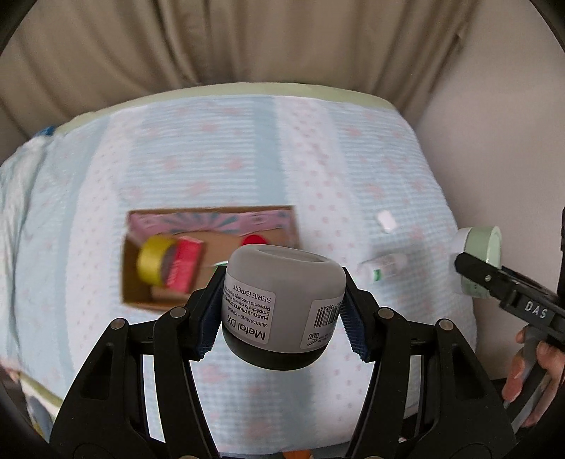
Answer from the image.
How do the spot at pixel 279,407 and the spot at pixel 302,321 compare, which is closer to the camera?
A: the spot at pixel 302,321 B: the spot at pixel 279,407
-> A
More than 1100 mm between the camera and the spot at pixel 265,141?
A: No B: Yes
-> A
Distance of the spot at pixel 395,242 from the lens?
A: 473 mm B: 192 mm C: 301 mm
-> A
